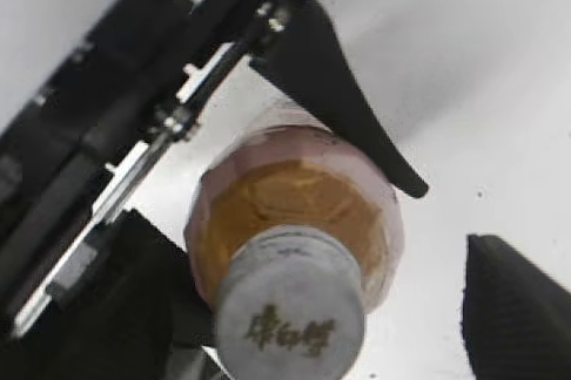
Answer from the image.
lateral and vertical fingertip move to the cap at (289, 330)	Left by 6 millimeters, then down by 2 millimeters.
